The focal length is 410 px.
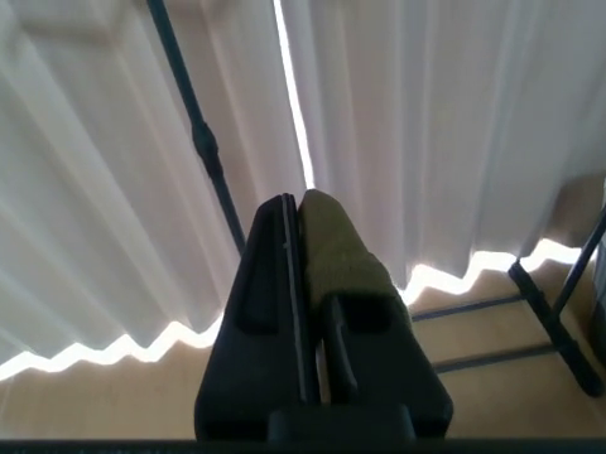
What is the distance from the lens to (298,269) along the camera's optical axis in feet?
0.301

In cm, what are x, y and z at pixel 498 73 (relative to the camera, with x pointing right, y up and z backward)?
(35.5, 28.2, -79.6)

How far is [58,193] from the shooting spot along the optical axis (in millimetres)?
844

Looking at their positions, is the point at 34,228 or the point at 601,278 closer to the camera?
the point at 34,228

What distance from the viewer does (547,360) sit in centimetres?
113.5

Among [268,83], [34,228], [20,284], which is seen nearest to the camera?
[268,83]

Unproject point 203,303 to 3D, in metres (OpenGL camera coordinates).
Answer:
(-0.297, -0.226, -1.217)

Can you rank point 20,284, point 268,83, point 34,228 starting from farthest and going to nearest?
point 20,284, point 34,228, point 268,83

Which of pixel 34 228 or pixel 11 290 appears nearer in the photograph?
pixel 34 228

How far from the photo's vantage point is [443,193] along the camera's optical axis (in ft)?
3.427

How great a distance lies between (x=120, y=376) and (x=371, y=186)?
38.03 inches

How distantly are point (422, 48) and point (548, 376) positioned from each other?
875 mm

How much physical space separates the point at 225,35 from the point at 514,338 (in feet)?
3.483

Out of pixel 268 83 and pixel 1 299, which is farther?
pixel 1 299

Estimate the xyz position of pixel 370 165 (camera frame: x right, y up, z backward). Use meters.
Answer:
(0.147, 0.137, -0.944)

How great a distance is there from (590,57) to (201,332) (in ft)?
3.882

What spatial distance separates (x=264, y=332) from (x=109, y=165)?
79.5 cm

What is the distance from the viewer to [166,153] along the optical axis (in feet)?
2.698

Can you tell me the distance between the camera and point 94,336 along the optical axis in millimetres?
1259

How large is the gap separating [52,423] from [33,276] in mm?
514

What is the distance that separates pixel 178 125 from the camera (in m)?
0.746

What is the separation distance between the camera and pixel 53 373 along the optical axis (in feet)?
4.260

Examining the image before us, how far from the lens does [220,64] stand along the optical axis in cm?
75.1
